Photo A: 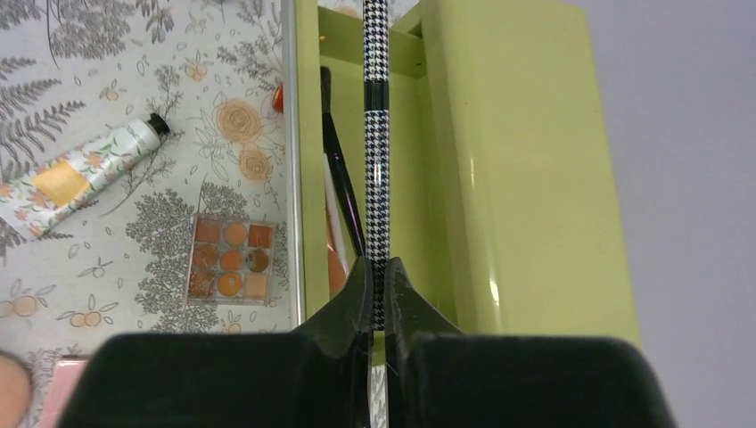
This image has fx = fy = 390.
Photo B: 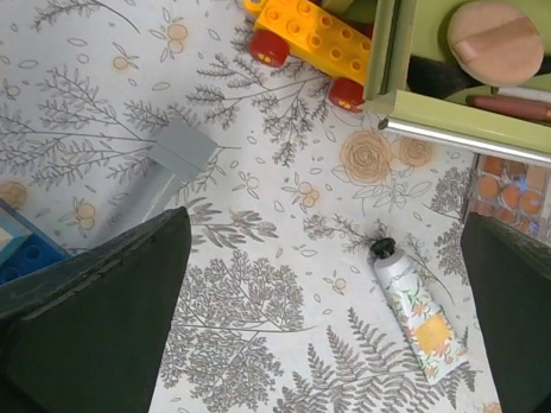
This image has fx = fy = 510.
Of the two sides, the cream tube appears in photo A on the left.
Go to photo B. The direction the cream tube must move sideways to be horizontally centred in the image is left.
